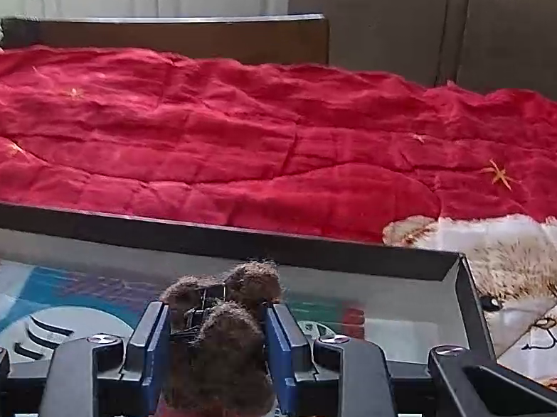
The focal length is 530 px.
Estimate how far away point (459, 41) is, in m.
1.19
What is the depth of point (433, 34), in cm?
120.4
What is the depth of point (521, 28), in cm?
112.8
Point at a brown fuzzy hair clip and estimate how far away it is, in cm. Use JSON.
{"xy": [216, 318], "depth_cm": 13.2}
